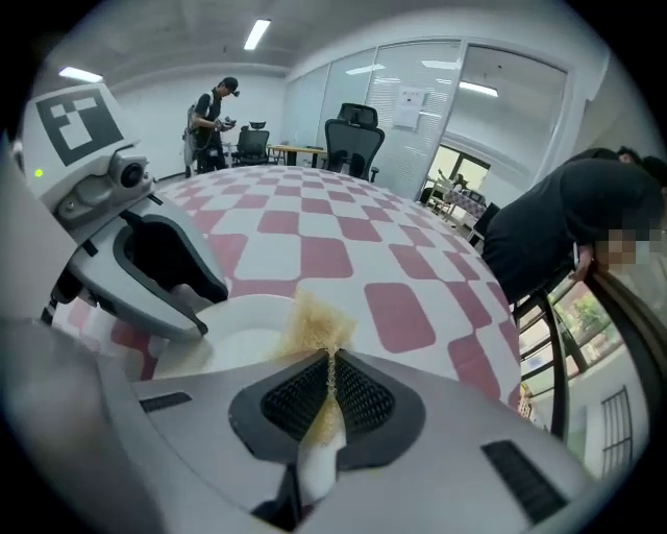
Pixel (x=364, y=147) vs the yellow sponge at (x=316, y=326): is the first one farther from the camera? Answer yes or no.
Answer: yes
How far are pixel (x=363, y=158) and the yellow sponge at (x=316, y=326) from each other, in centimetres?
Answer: 160.8
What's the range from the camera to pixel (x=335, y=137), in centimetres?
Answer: 113.2
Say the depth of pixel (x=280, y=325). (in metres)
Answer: 0.119
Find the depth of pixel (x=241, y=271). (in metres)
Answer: 0.159
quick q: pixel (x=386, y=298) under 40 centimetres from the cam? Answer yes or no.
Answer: yes
